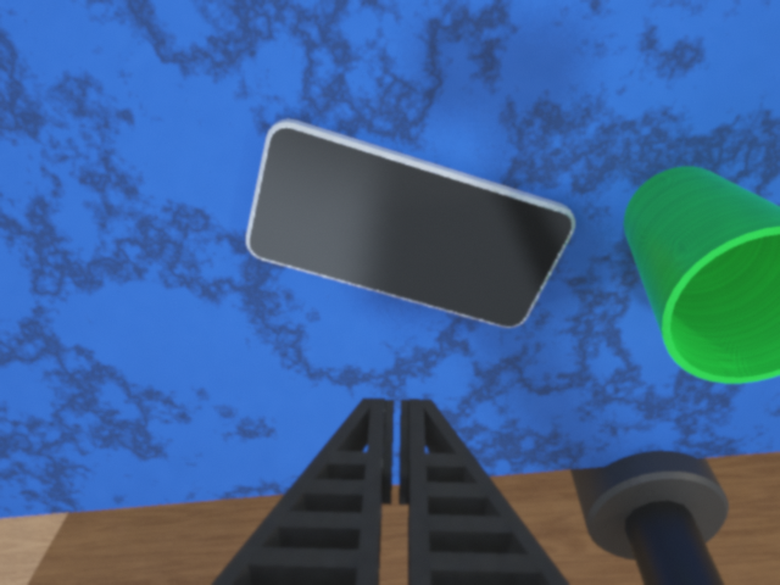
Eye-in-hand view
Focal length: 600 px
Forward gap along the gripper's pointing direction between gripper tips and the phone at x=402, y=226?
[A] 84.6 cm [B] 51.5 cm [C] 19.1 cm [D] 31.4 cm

[C]

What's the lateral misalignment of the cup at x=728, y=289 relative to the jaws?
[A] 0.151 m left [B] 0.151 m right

[B]

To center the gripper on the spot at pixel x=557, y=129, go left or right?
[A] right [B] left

[A]

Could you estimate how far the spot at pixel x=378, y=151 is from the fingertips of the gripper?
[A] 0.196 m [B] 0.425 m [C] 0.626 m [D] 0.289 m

[A]

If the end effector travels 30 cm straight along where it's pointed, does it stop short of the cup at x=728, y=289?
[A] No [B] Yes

[A]

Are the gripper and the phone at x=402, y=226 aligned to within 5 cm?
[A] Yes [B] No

[B]

